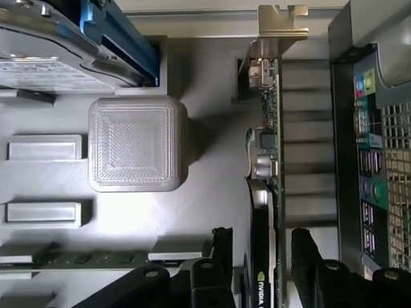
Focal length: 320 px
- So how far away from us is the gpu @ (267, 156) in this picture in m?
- 0.164 m
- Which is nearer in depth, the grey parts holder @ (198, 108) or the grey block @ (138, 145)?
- the grey block
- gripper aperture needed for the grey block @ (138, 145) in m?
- 0.029 m
